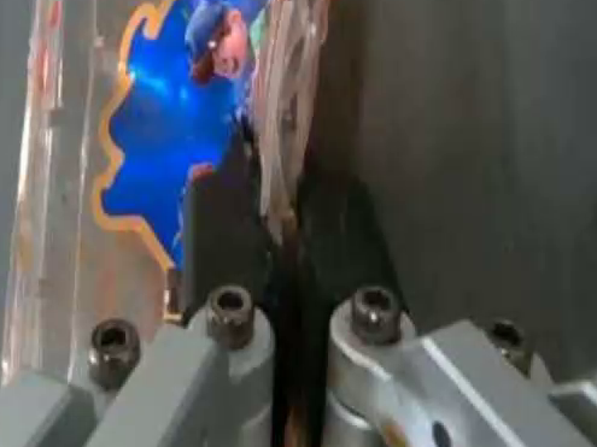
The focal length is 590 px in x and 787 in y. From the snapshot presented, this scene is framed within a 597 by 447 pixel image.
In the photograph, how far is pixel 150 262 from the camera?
150 millimetres

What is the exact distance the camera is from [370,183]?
0.448ft

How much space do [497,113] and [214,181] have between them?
0.193ft

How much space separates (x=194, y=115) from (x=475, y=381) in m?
0.090

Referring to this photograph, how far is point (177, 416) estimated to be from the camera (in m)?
0.074

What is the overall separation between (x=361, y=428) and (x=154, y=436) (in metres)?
0.039

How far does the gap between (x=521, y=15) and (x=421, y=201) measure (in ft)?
0.115

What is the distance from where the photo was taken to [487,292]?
121 millimetres

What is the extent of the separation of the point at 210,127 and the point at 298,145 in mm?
30

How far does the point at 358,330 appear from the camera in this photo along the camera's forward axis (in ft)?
0.322

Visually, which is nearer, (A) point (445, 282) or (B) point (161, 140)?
(A) point (445, 282)

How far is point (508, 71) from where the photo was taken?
125 mm

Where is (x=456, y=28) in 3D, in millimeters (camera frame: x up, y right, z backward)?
(32, 34, -132)

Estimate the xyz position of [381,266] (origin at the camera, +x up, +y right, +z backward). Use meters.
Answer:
(-0.006, 0.015, -0.111)

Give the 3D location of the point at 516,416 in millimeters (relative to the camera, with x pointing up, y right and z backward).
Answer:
(-17, 26, -76)

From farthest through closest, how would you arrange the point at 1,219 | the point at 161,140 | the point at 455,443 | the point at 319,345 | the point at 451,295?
1. the point at 1,219
2. the point at 161,140
3. the point at 451,295
4. the point at 319,345
5. the point at 455,443

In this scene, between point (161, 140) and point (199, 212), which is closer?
point (199, 212)

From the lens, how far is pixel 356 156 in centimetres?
13.9

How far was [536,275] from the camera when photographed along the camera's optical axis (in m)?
0.118

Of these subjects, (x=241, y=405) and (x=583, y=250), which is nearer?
(x=241, y=405)

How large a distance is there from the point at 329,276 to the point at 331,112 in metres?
0.046

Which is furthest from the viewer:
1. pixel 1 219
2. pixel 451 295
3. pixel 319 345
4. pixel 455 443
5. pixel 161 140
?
pixel 1 219

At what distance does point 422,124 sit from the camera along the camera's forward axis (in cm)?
13.3
